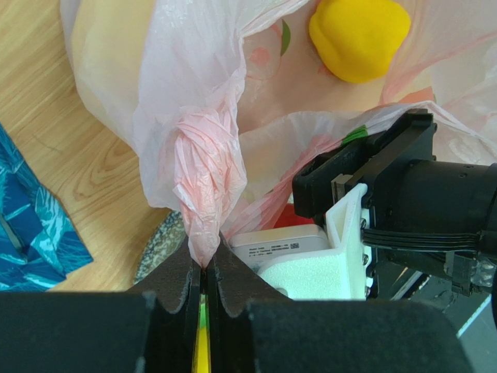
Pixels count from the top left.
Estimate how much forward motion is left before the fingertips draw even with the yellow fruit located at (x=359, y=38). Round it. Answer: Looks like 0.24 meters.
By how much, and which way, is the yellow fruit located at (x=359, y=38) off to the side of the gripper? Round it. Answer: For the yellow fruit located at (x=359, y=38): 0.15 meters right.
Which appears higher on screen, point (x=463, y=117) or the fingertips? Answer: In the image, point (x=463, y=117) appears higher than the fingertips.
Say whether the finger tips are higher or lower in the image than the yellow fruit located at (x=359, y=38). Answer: The finger tips are lower in the image.
